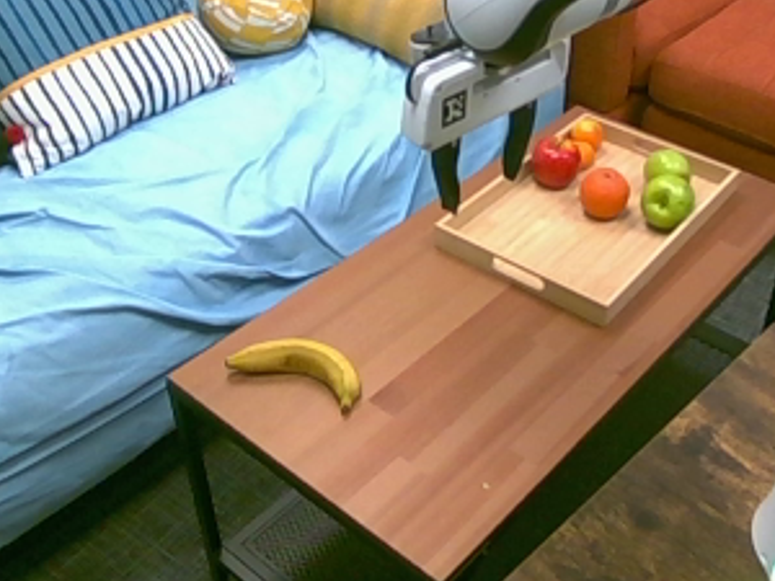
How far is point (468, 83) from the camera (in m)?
0.94
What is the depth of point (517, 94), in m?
1.00
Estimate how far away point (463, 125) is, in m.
0.96
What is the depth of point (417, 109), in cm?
91.9
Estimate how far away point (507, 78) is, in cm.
97.9
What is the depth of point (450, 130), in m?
0.95
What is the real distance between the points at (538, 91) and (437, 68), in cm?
14.3
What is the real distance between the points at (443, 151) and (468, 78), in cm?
8.1
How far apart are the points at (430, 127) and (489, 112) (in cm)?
7.9
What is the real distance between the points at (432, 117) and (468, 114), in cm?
4.9
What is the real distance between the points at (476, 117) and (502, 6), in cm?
22.0
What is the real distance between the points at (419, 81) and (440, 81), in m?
0.02
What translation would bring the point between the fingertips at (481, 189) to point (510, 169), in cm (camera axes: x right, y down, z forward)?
3.0, -2.2, 1.7
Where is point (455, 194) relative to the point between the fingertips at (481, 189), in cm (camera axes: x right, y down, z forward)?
-2.7, 0.5, -4.8
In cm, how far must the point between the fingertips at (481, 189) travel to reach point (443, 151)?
9.8
